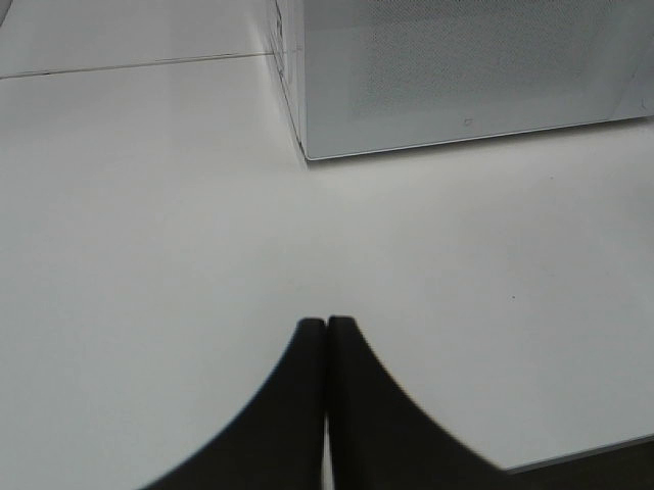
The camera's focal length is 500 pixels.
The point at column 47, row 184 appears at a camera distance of 49.5 cm.
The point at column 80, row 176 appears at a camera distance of 50.3 cm.
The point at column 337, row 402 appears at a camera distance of 9.1 cm.
